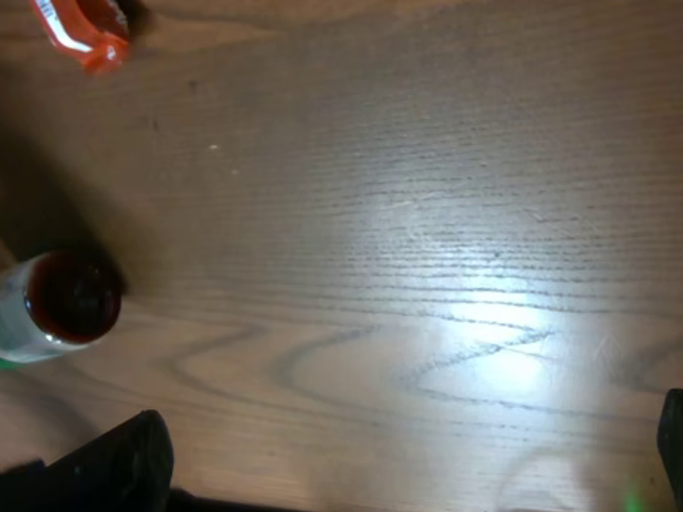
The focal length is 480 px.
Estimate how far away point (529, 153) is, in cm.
24.1
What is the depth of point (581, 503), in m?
0.345
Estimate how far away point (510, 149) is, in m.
0.241
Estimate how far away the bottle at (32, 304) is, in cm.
30.2
